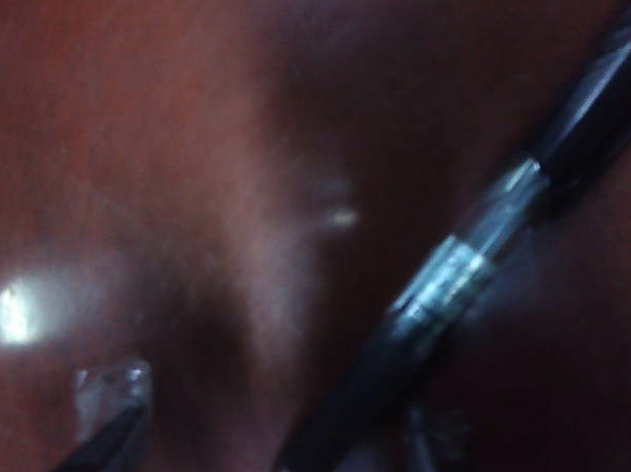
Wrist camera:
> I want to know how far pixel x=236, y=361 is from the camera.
11.1 cm
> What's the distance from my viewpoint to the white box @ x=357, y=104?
not in frame
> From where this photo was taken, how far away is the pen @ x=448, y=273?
9.0 cm
